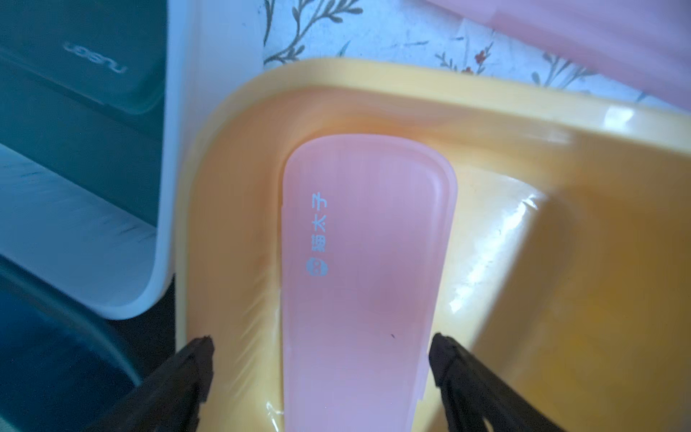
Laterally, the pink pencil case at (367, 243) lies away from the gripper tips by 1.8 centimetres right.
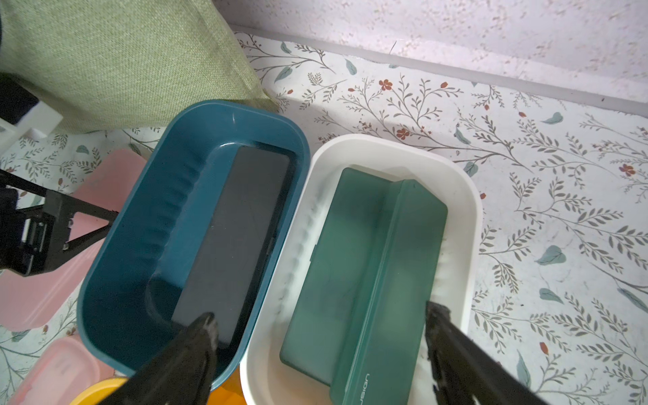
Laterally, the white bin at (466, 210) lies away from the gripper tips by 13.6 centimetres right.
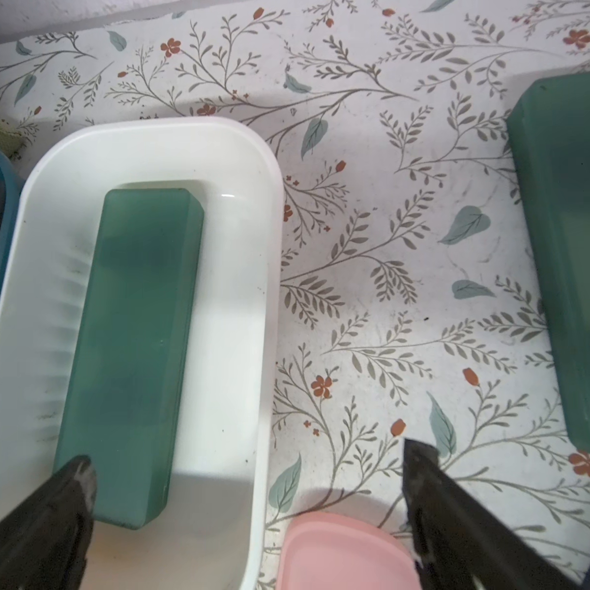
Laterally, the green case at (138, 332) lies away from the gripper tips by 7.3 centimetres left.
